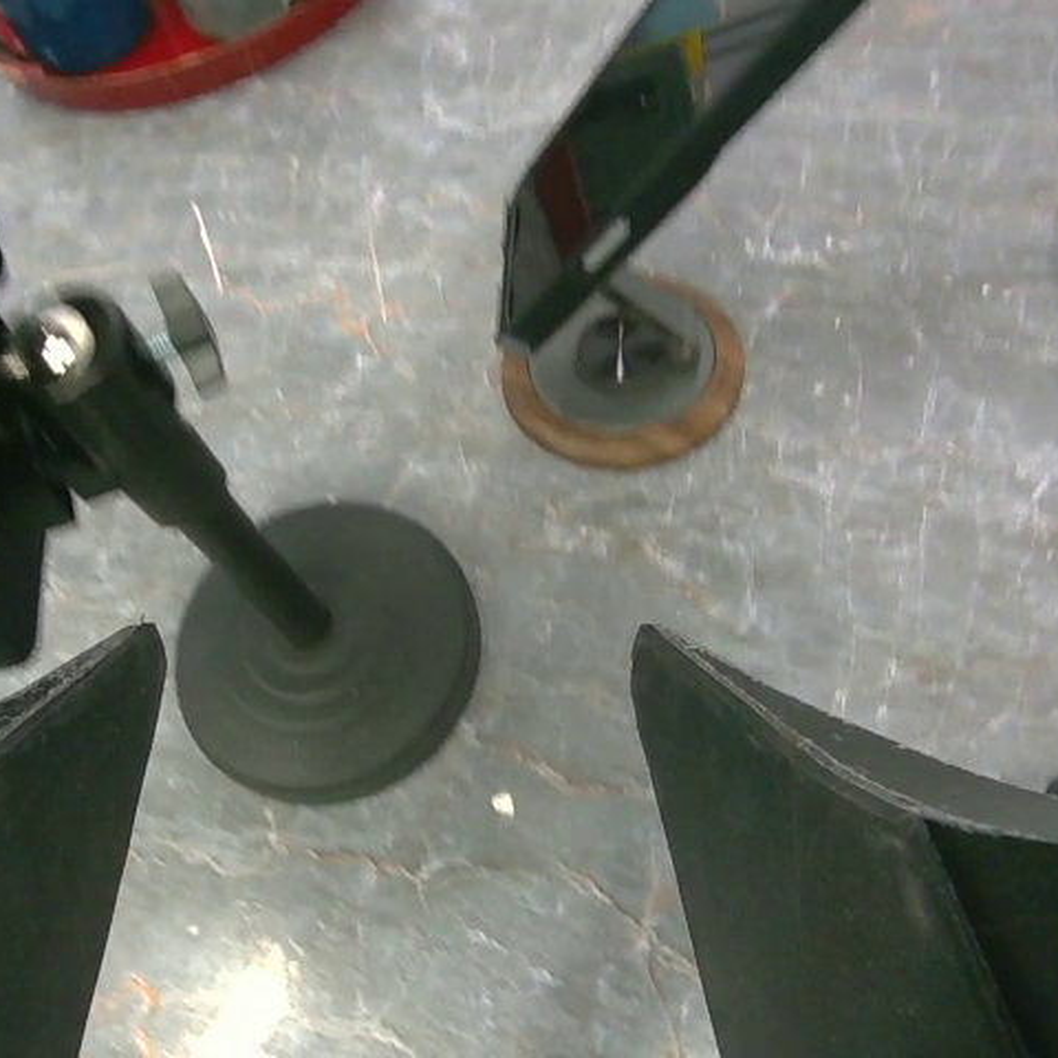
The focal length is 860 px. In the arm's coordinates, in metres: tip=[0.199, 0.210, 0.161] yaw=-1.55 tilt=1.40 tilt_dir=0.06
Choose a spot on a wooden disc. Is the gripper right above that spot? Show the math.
Wooden disc: at (591, 446)
Going straight down, the gripper lands at: (507, 824)
Gap right in the image ≈ 0.042 m
Gap up in the image ≈ 0.133 m
Image right, in the arm's axes = (cos(yaw), sin(yaw)) = (cos(-1.55), sin(-1.55)) = (0.021, -1.000)
Image up, in the arm's axes = (-sin(yaw), cos(yaw)) = (1.000, 0.021)
Move = gap right * image right + gap up * image up = 0.042 * (0.021, -1.000) + 0.133 * (1.000, 0.021) = (0.134, -0.039) m
New position = tip + move = (0.199, 0.210) + (0.134, -0.039) = (0.333, 0.171) m
Distance to move = sqrt(0.134^2 + (-0.039)^2) = 0.140 m
Lined up (within 0.02 m)? 0.140 >= 0.02, so no
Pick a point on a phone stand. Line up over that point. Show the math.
Phone stand: at (635, 384)
Going straight down, the gripper lands at: (507, 824)
Gap right in the image ≈ 0.061 m
Gap up in the image ≈ 0.156 m
Image right, in the arm's axes = (cos(yaw), sin(yaw)) = (cos(-1.55), sin(-1.55)) = (0.021, -1.000)
Image up, in the arm's axes = (-sin(yaw), cos(yaw)) = (1.000, 0.021)
Move = gap right * image right + gap up * image up = 0.061 * (0.021, -1.000) + 0.156 * (1.000, 0.021) = (0.157, -0.058) m
New position = tip + move = (0.199, 0.210) + (0.157, -0.058) = (0.356, 0.152) m
Distance to move = sqrt(0.157^2 + (-0.058)^2) = 0.167 m
Lined up already (within 0.02 m)? 0.167 >= 0.02, so no
